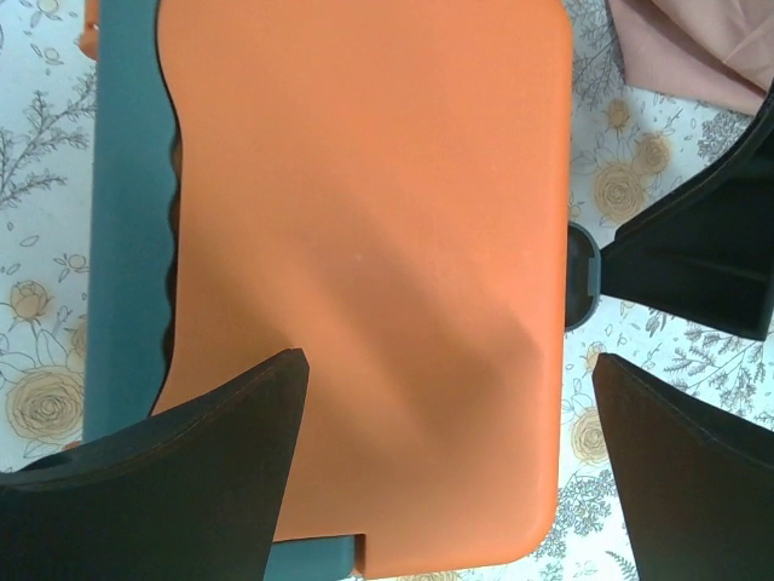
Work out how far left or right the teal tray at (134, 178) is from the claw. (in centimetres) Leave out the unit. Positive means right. -9
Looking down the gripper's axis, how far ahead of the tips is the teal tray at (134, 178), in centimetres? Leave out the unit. 4
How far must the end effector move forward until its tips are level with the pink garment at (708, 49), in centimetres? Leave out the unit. 28
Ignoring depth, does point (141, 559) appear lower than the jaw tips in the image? yes
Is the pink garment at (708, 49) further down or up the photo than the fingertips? up
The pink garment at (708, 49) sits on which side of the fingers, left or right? right
